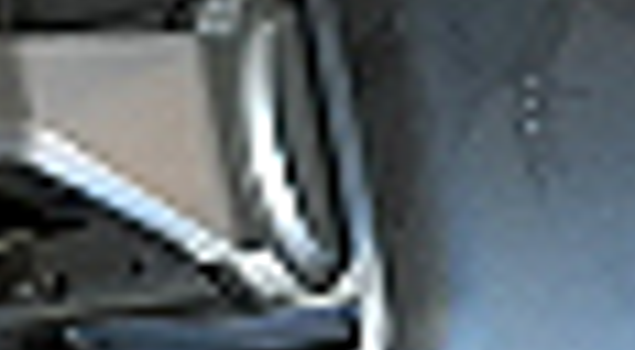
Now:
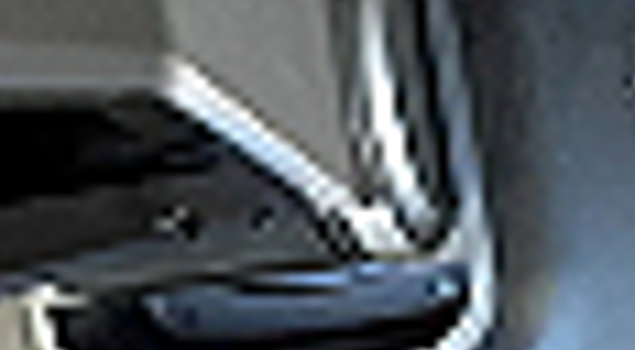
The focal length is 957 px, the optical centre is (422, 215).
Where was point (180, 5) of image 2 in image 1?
[40, 76]
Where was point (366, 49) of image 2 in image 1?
[250, 96]
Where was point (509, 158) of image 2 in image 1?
[399, 198]
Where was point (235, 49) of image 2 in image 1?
[101, 111]
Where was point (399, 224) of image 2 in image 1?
[289, 268]
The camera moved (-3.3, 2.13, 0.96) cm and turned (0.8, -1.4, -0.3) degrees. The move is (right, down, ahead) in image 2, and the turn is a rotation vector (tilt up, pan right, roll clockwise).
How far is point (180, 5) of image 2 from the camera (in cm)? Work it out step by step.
Same point in image 1: (40, 76)
Lens distortion: small
Corrected for the turn = (40, 76) rotated by (-0.8, 1.4, 0.3) degrees = (68, 89)
Parallax in x = 68 - 180 = -112 px
Pixels from centre = 68 - 422 = -354 px
Depth = (focal length * move right - pixels from centre * move ahead) / parallax = (957 * (-3.3) - (-354) * 0.96) / (-112) = (-3158.1 - (-339.84)) / (-112) = -2818.26 / (-112) = 25.2 cm
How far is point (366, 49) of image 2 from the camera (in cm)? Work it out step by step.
Same point in image 1: (250, 96)
Lens distortion: small
Corrected for the turn = (250, 96) rotated by (-0.8, 1.4, 0.3) degrees = (275, 109)
Parallax in x = 275 - 366 = -91 px
Pixels from centre = 275 - 422 = -147 px
Depth = (focal length * move right - pixels from centre * move ahead) / parallax = (957 * (-3.3) - (-147) * 0.96) / (-91) = (-3158.1 - (-141.12)) / (-91) = -3016.98 / (-91) = 33.2 cm
